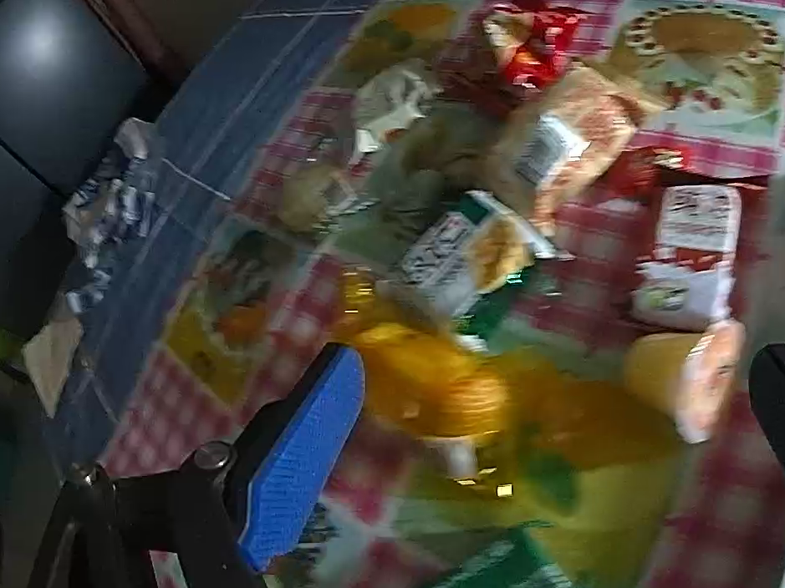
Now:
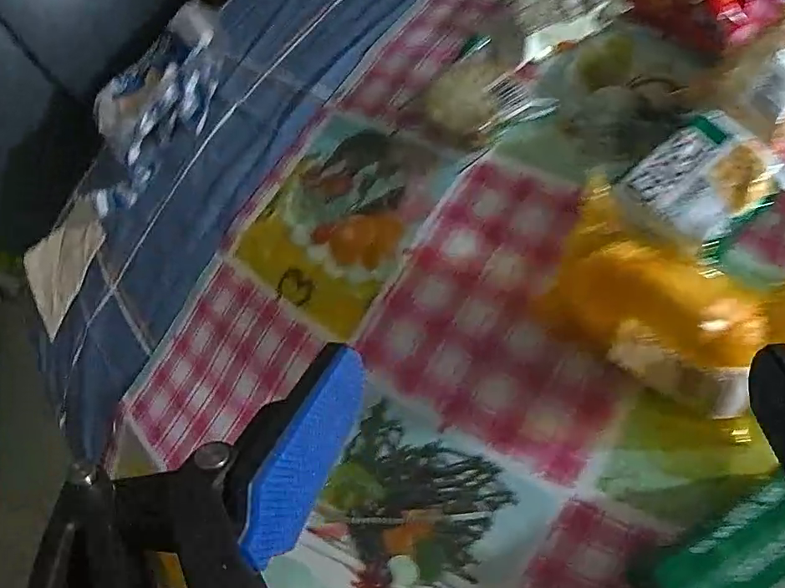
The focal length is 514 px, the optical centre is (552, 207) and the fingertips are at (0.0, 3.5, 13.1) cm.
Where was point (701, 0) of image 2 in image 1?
[499, 69]
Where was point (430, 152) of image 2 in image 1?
[288, 248]
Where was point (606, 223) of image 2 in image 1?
[364, 311]
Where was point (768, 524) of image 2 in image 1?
[498, 576]
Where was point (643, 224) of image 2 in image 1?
[409, 304]
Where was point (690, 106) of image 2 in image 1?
[472, 184]
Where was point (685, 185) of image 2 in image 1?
[446, 266]
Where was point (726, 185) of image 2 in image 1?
[480, 263]
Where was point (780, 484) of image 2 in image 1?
[506, 541]
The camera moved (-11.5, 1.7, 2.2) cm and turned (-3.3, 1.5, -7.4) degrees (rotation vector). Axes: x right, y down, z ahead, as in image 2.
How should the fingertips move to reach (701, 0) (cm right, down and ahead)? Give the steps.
Same point in image 1: (499, 69)
Lens distortion: too large to triangulate
Depth ≈ 27.1 cm
Right of the camera ≈ 8.6 cm
Down from the camera ≈ -12.0 cm
From the fingertips = (right, down, depth) − fingertips = (8.6, -12.0, 27.1) − (0.0, 3.5, 13.1) = (8.6, -15.5, 14.0) cm
Between the fingers? no
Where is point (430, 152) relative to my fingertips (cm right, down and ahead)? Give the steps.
Same point in image 1: (288, 248)
Lens distortion: too large to triangulate
Depth ≈ 28.3 cm
Right of the camera ≈ -6.9 cm
Down from the camera ≈ -3.1 cm
From the fingertips = (right, down, depth) − fingertips = (-6.9, -3.1, 28.3) − (0.0, 3.5, 13.1) = (-6.9, -6.6, 15.2) cm
Between the fingers? no
